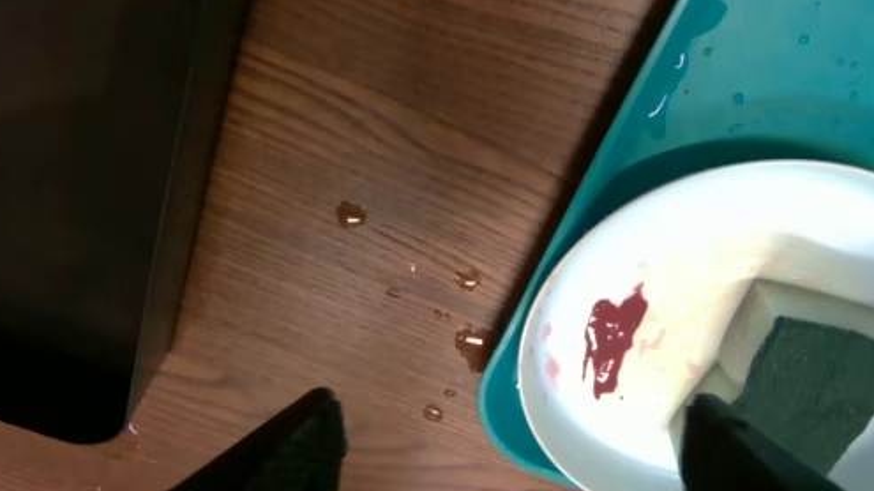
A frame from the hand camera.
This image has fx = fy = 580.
For someone standing in front of the camera and facing it, is the green sponge to their left or right?
Answer: left
After a vertical flip (top swapped with bottom), which half of the image would the green sponge be in, right or left?
Answer: right
